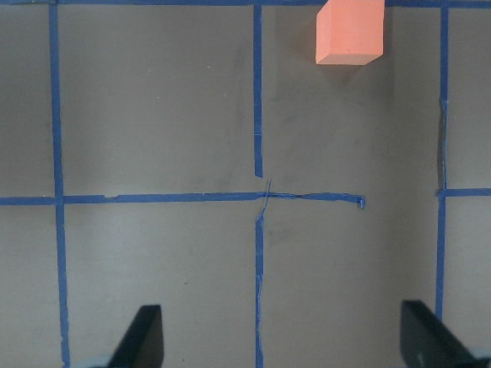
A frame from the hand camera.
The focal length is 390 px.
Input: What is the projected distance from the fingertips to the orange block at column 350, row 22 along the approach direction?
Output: ~288 millimeters.
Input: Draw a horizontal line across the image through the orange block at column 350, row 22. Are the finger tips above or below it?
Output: Below.
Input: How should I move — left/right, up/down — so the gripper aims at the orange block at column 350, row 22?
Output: 95 millimeters right, then 191 millimeters up.
